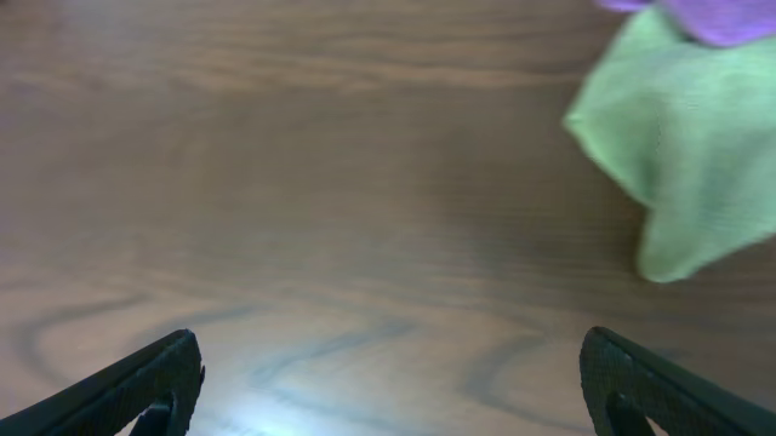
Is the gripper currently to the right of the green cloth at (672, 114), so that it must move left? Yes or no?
no

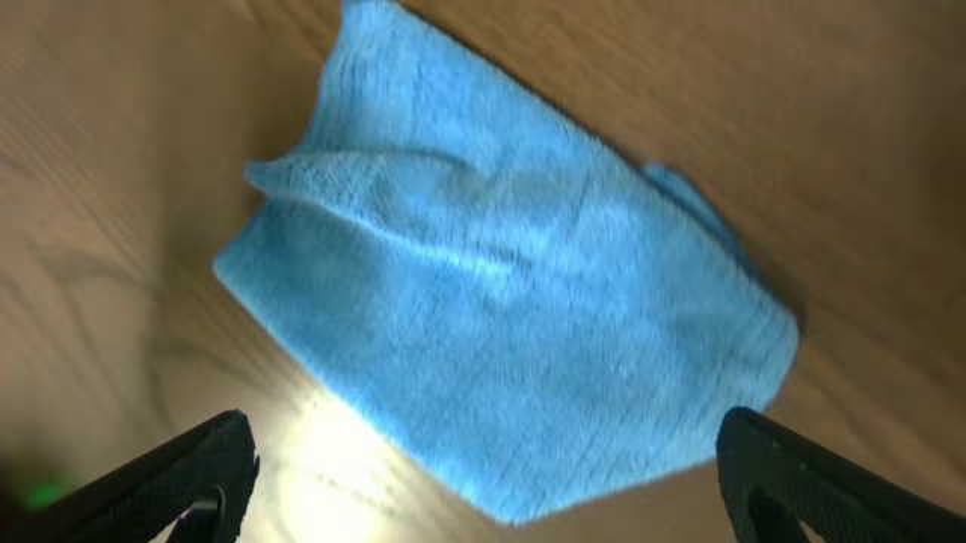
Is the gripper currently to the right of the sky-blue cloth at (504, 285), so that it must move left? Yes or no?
no

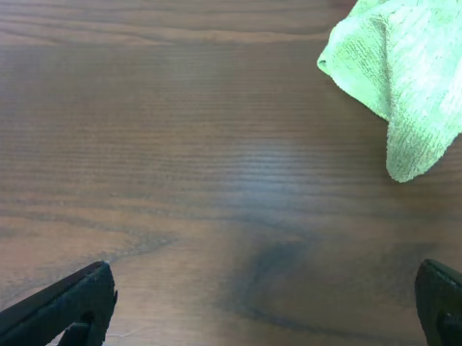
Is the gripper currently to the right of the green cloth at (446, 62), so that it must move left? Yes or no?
no

